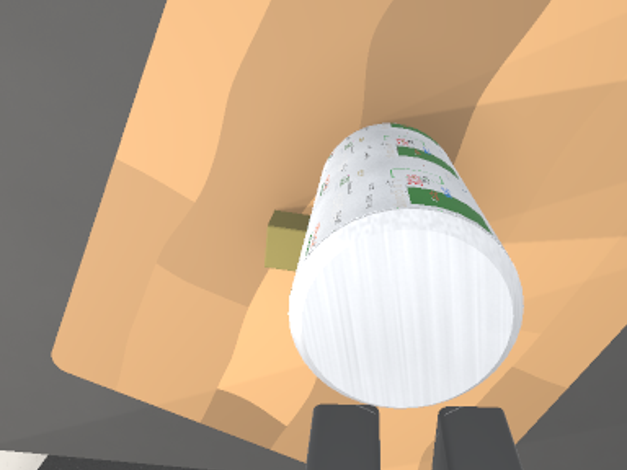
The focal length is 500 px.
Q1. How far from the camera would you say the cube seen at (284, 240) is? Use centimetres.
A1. around 23.7 centimetres

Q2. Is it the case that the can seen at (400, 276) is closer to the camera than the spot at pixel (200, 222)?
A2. yes

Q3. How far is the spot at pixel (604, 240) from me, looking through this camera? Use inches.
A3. around 9.6 inches

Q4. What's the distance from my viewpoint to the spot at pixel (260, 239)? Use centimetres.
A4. around 26.2 centimetres

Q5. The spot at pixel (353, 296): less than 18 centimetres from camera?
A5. yes

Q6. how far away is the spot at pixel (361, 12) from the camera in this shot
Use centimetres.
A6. around 21.6 centimetres

